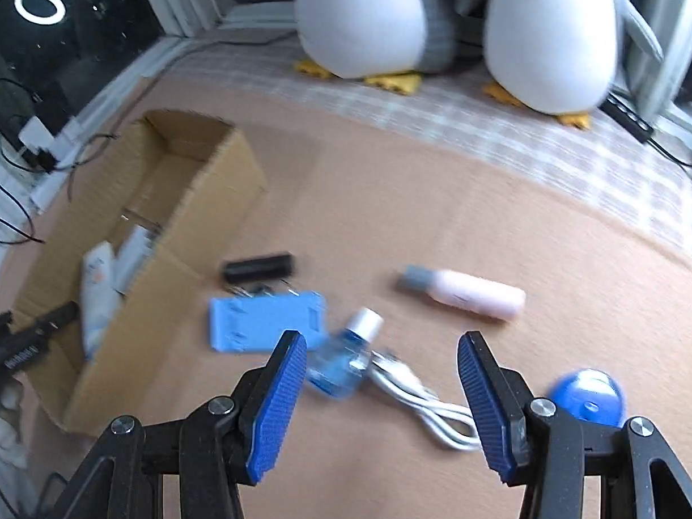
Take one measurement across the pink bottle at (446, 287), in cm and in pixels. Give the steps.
True size: about 7.4 cm
Opposite edges: (402, 276), (523, 306)
Size in pixels = sqrt((523 - 402)^2 + (306 - 276)^2) = 125 px
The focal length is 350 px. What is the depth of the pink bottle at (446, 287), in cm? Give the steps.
Distance = focal length * true size / size in pixels = 350 * 7.4 / 125 = 20.7 cm
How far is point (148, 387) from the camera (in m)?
0.204
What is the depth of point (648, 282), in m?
0.195
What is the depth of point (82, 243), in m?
0.256
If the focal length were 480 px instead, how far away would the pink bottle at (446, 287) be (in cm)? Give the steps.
Distance = focal length * true size / size in pixels = 480 * 7.4 / 125 = 28.4 cm
